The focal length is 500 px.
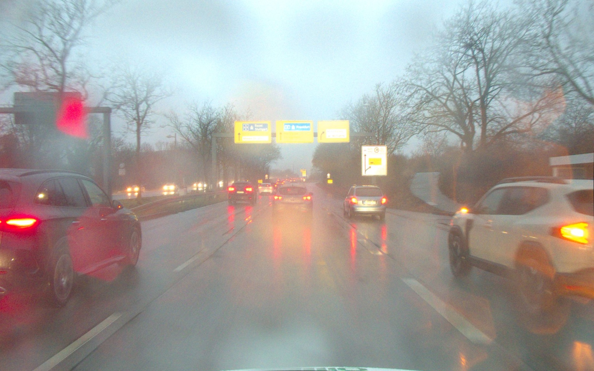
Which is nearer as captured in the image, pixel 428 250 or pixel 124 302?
pixel 124 302

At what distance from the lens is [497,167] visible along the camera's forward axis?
33659mm

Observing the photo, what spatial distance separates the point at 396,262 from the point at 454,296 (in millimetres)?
40881

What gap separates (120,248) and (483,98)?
28927mm

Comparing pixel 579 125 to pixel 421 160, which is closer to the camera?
pixel 579 125

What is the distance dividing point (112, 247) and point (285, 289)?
39896 mm

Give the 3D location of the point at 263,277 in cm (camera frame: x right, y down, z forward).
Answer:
(-361, 852, 4698)

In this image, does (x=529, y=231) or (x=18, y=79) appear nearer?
(x=529, y=231)

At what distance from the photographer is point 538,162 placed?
26.9m

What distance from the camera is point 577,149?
24.1 m

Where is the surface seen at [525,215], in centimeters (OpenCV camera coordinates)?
(279, 39, 624)

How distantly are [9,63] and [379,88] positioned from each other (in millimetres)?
33760

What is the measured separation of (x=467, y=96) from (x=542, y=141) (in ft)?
18.4

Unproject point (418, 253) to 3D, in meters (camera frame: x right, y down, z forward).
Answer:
(10.86, 6.32, 46.52)

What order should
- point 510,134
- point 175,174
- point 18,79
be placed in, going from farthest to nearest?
point 175,174 → point 510,134 → point 18,79

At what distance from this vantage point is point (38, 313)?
522 cm

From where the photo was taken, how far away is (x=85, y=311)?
240 inches

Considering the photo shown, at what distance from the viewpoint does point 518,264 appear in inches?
255

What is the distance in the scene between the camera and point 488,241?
7.38 meters

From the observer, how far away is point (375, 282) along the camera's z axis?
46980 mm

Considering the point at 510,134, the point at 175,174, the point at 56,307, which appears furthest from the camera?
the point at 175,174

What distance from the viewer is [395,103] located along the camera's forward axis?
47.0 m

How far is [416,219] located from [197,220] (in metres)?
20.5
